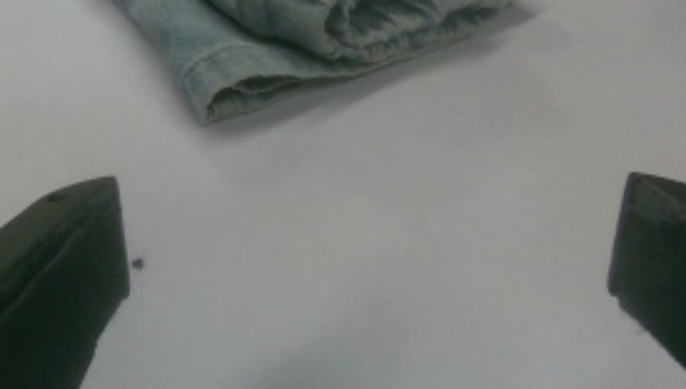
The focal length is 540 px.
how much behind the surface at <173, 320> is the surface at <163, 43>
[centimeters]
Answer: 5.9 cm
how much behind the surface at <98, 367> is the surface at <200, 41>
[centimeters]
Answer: 6.2 cm
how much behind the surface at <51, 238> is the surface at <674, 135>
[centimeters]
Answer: 17.5 cm
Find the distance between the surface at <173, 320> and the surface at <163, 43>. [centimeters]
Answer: 11.8 cm
